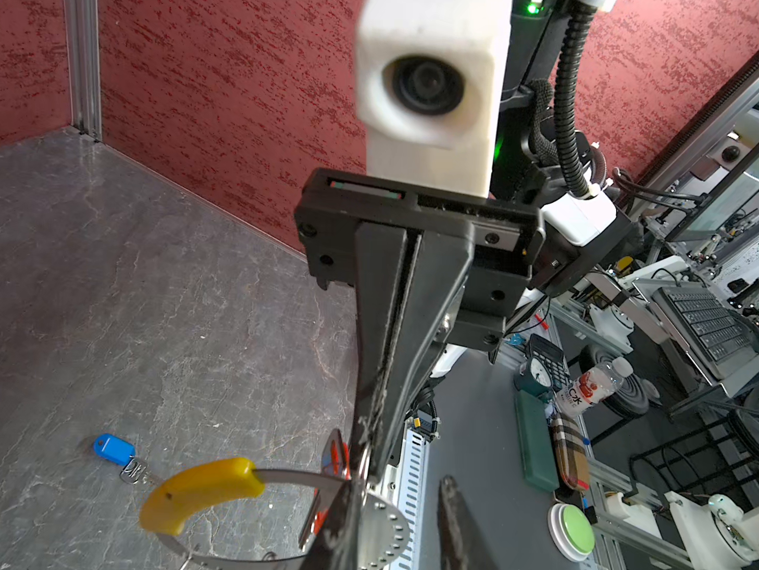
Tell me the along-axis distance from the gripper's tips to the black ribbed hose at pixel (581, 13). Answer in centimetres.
14.1 centimetres more.
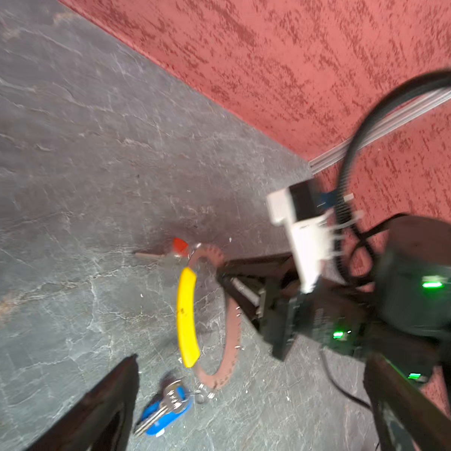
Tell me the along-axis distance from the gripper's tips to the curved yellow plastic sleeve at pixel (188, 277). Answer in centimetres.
13.6 centimetres more.
